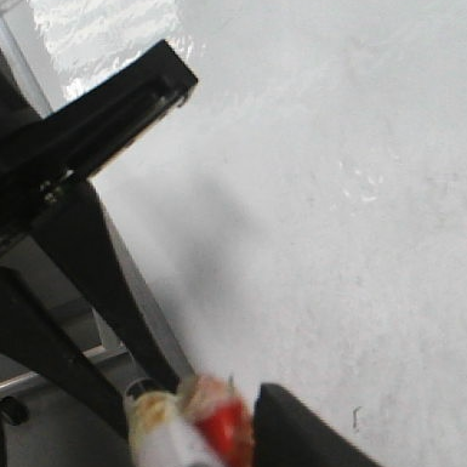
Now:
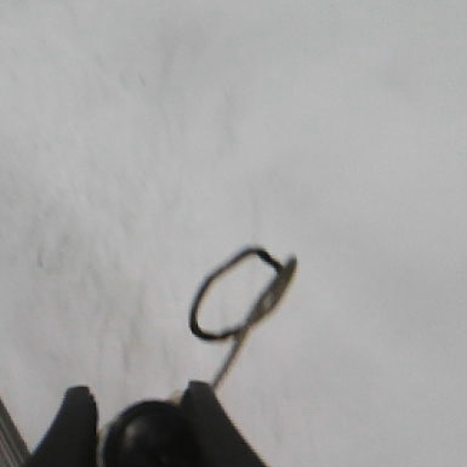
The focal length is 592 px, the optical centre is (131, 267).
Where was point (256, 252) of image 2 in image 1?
out of view
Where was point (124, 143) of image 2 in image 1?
[466, 272]
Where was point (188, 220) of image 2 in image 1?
out of view
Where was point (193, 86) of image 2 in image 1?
out of view
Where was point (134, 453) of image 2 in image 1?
on the gripper
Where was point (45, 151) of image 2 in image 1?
[348, 278]
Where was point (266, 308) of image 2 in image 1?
out of view
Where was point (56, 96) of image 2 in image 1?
[358, 211]
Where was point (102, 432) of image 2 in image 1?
on the gripper
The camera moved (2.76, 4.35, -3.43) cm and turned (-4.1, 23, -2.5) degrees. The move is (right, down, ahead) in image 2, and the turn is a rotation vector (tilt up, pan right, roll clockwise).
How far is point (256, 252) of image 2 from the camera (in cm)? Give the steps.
Match in image 1: out of view, so can't triangulate
Estimated depth ≈ 22.2 cm
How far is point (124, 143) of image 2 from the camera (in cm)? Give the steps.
Match in image 1: (466, 272)
Lens distortion: small
Without the rotation = (466, 272) rotated by (4.1, -23, 2.5) degrees = (199, 239)
Shift in y = 239 - 143 = 96 px
Pixels from centre = 239 - 267 = -28 px
Depth = (focal length * move down - pixels from centre * move ahead) / shift = (592 * 4.35 - (-28) * (-3.43)) / 96 = (2575.2 - 96.04) / 96 = 2479.16 / 96 = 25.8 cm
